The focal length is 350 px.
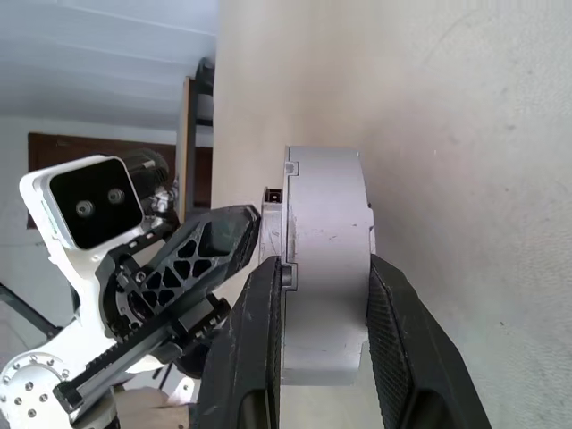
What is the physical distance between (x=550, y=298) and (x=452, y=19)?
89mm

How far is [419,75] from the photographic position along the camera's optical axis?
12.8 cm

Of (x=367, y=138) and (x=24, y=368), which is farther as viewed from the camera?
(x=24, y=368)

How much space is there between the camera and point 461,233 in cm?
10.9

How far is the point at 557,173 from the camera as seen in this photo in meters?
0.083

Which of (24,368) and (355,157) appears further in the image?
(24,368)

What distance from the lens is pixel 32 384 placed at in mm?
205

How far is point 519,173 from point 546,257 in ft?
0.074

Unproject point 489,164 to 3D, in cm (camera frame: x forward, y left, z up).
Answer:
(10.1, -6.0, 1.4)

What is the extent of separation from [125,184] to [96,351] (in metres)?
0.091

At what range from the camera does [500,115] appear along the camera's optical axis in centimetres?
9.7

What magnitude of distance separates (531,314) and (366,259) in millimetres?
45

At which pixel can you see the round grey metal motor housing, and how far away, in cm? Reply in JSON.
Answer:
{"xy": [326, 259], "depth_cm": 9.0}

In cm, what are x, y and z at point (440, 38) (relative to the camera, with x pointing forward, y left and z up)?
(11.9, -5.4, 5.9)

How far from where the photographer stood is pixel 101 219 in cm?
16.4

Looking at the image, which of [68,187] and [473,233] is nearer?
[473,233]

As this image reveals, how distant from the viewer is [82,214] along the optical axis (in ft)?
0.519

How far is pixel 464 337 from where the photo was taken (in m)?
0.108
